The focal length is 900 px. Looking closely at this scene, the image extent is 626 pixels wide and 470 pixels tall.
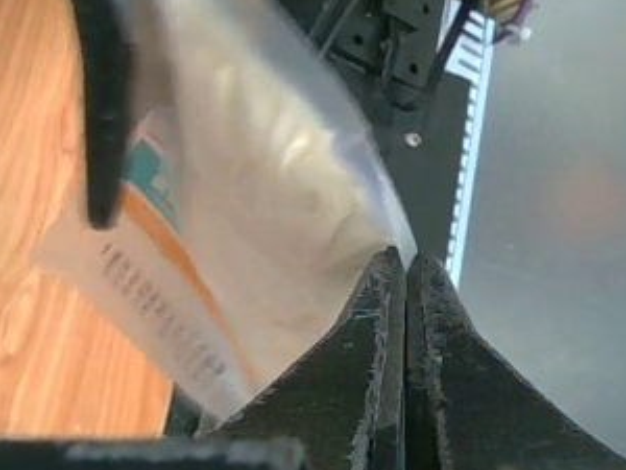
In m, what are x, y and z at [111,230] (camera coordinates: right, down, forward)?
(-0.043, -0.001, 0.204)

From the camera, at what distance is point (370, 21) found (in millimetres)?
497

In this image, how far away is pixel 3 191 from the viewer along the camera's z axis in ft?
1.297

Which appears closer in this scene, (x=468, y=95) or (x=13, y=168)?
(x=13, y=168)

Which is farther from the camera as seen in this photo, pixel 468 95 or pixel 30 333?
pixel 468 95

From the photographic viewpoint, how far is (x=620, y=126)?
24.53 inches

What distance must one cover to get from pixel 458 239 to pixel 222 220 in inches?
14.60

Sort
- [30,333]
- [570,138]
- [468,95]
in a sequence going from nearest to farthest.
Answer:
1. [30,333]
2. [468,95]
3. [570,138]

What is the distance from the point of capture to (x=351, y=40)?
489mm

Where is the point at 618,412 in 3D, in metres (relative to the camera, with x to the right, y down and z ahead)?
(0.202, 0.117, 0.587)

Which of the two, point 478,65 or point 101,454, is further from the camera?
point 478,65

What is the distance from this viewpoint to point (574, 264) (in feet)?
1.900

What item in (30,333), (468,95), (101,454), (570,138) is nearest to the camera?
(101,454)

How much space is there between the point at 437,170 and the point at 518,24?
127 mm

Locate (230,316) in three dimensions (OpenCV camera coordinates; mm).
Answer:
(-16, 16, 186)

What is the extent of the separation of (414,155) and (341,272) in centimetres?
36.8

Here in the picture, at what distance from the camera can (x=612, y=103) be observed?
62.2cm

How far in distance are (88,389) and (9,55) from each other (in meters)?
0.148

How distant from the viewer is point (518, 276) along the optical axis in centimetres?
55.1

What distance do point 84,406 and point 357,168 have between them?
28.9cm

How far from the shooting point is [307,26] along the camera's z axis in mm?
173

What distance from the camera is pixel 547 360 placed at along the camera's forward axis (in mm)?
556

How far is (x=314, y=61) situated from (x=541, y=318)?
1.425 ft
